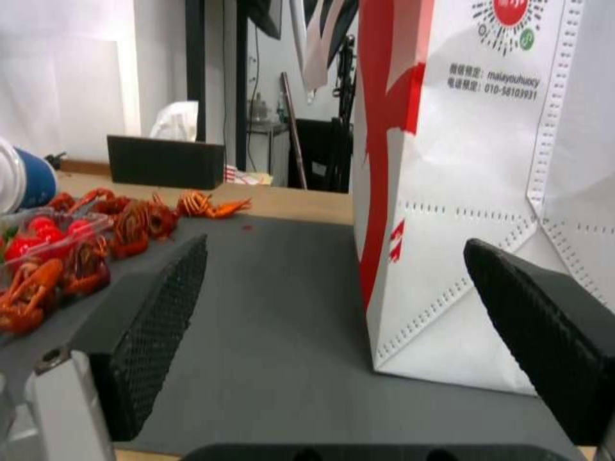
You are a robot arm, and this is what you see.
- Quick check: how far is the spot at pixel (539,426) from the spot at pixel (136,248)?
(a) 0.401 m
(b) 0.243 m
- a
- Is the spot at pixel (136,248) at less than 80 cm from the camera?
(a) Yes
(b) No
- a
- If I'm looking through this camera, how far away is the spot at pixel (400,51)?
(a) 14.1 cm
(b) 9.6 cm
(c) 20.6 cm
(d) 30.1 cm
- c
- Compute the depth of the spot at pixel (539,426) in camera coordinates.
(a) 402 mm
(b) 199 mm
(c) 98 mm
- b
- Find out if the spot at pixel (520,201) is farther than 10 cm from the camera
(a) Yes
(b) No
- a
